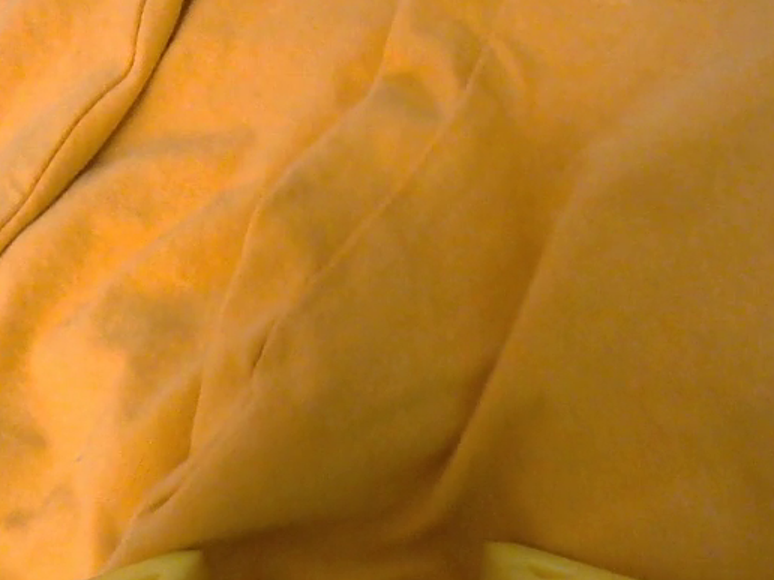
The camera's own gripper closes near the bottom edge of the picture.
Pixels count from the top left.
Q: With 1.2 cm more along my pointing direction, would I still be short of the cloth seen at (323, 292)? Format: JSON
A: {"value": true}
